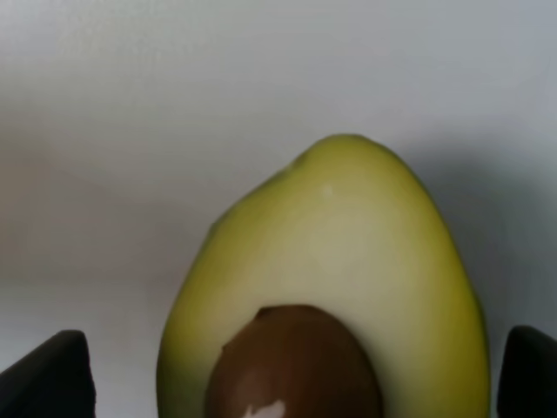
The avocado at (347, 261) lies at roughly 10.5 centimetres from the camera.
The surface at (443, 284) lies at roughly 10.1 centimetres from the camera.
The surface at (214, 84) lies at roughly 12.6 centimetres from the camera.
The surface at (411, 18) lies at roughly 11.5 centimetres from the camera.
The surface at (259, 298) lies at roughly 11.0 centimetres from the camera.
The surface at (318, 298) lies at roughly 10.7 centimetres from the camera.
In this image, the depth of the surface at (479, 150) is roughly 12.2 centimetres.
